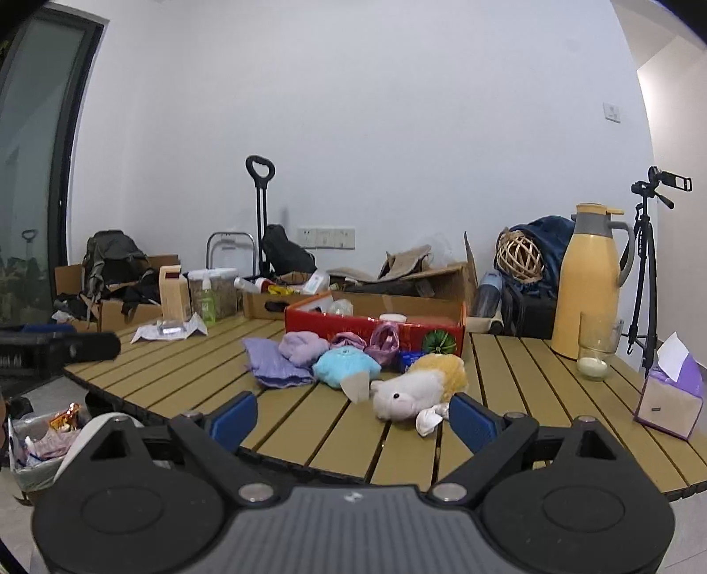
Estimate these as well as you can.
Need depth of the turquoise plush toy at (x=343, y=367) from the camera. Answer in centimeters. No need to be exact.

About 45 cm.

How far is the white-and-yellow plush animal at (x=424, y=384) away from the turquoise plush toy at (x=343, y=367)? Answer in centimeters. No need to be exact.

My estimate is 14 cm.

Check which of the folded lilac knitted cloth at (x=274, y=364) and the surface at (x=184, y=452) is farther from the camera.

The folded lilac knitted cloth at (x=274, y=364) is more distant.

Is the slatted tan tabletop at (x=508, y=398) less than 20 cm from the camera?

No.

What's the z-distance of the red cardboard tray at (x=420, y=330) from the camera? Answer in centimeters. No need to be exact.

I'd say 52 cm.

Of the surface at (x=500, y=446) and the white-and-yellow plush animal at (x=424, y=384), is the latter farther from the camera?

Yes.

